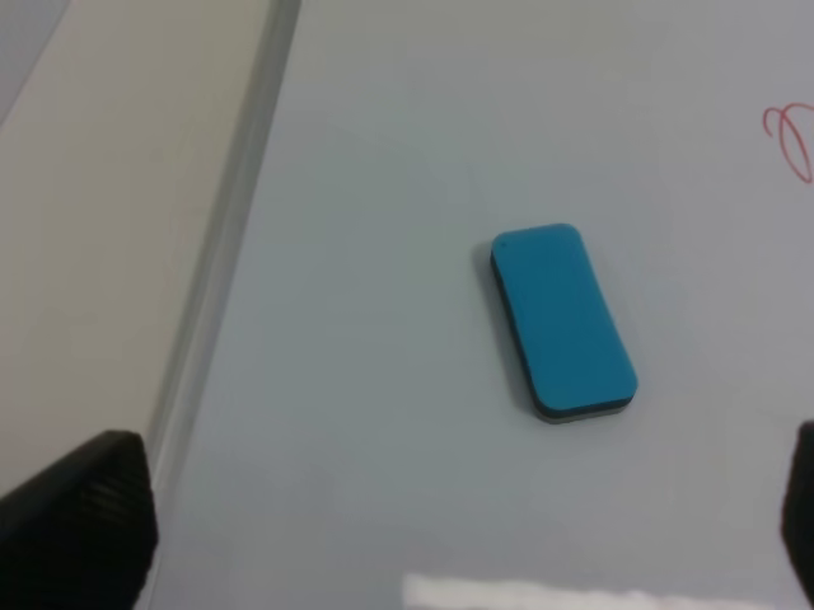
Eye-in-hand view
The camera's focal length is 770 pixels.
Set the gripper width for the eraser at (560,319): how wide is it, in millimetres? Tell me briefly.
The eraser at (560,319) is roughly 51 millimetres across.

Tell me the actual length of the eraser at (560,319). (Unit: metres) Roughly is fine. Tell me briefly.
Measured along its longest side, the eraser at (560,319) is about 0.11 metres.

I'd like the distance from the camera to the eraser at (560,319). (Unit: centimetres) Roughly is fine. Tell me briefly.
Along the camera's viewing axis, the eraser at (560,319) is 40 centimetres out.

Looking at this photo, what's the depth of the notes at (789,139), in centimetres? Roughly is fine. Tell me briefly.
The notes at (789,139) appears at a camera distance of 47 centimetres.

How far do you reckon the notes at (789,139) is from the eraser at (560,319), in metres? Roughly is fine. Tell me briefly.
A string stretched from the notes at (789,139) to the eraser at (560,319) would measure 0.20 metres.

